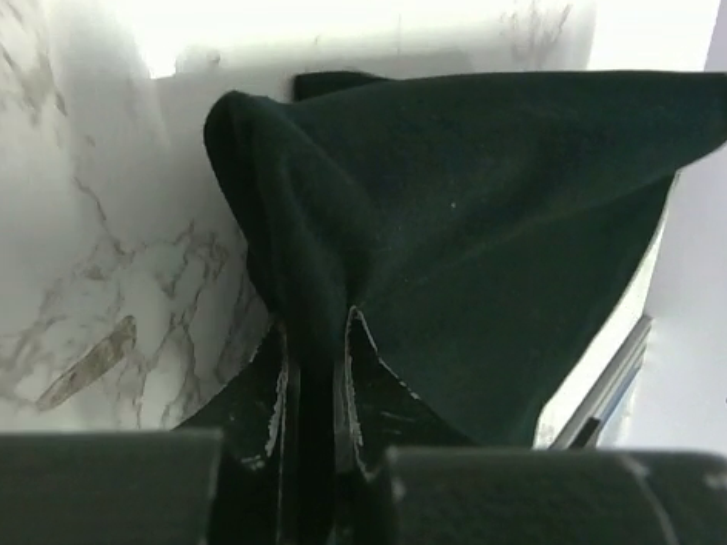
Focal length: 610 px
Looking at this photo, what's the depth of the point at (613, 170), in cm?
22.8 cm.

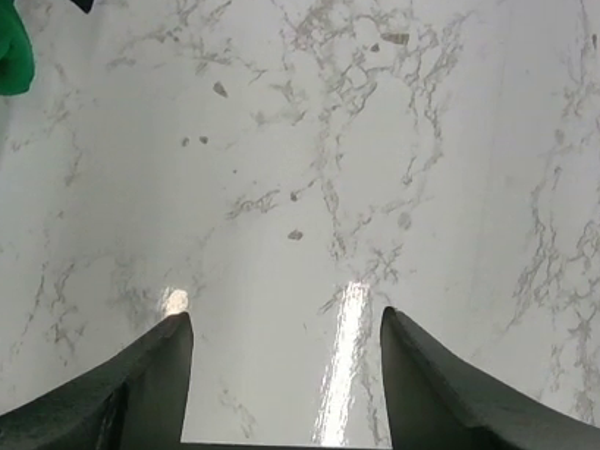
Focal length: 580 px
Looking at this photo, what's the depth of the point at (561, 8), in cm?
52.3 cm.

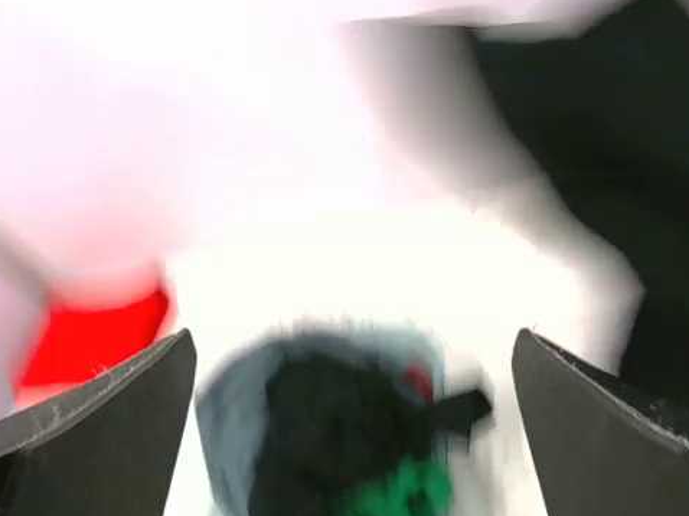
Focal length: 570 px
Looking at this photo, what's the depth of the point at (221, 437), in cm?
56.3 cm.

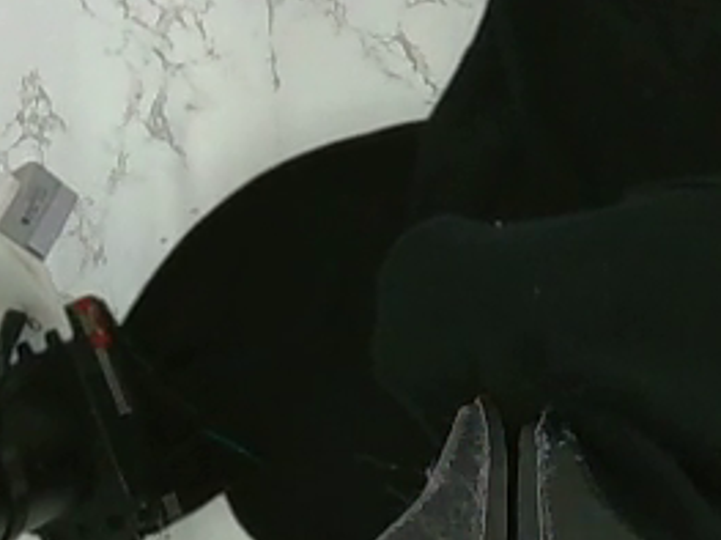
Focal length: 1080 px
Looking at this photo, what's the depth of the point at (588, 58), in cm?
52.3 cm.

